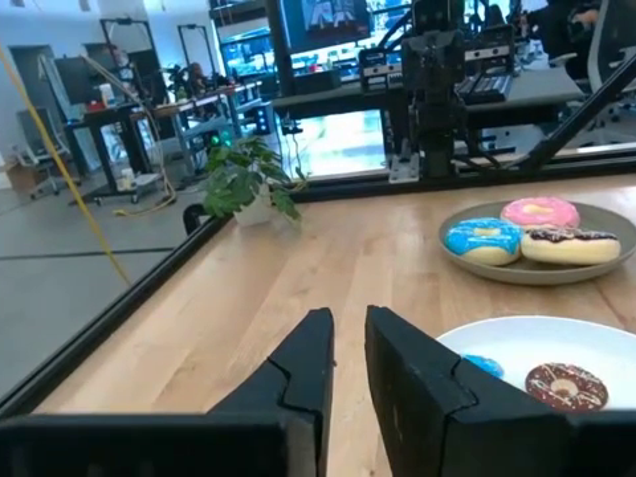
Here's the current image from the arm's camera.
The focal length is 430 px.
Seen from the camera, point (632, 60) lies at a depth of 61.3 centimetres.
Between point (301, 206) and point (414, 384), the one that comes first in depth is point (414, 384).
Relative to the camera, point (47, 196) sits at a depth of 506.1 centimetres.
